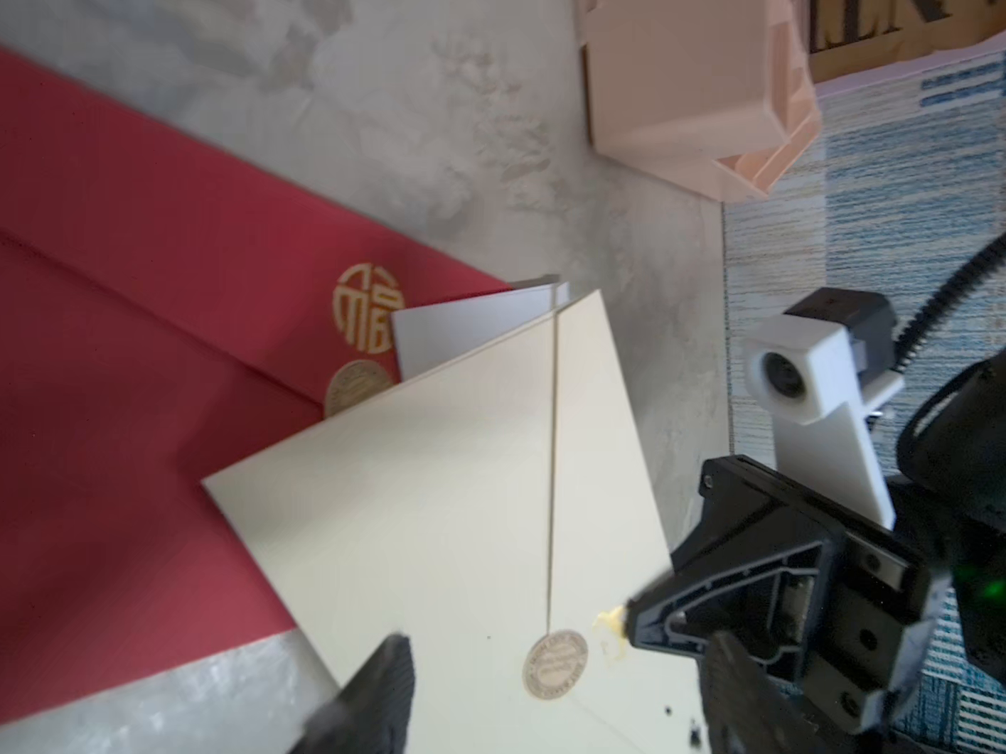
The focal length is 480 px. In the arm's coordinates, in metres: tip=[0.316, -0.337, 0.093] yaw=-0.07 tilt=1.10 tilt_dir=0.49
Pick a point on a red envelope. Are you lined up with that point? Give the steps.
Red envelope: at (89, 343)
Where the gripper would land if it went straight down: (361, 592)
Gap right in the image ~ -0.051 m
Gap up in the image ~ 0.059 m
Image right, in the arm's axes = (cos(yaw), sin(yaw)) = (cos(-0.07), sin(-0.07)) = (0.998, -0.070)
Image up, in the arm's axes = (-sin(yaw), cos(yaw)) = (0.070, 0.998)
Move = gap right * image right + gap up * image up = -0.051 * (0.998, -0.070) + 0.059 * (0.070, 0.998) = (-0.047, 0.062) m
Target = tip + move = (0.316, -0.337) + (-0.047, 0.062) = (0.269, -0.275) m
Distance to move = sqrt((-0.047)**2 + 0.062**2) = 0.078 m
Lined up (within 0.02 m)? 0.078 >= 0.02, so no
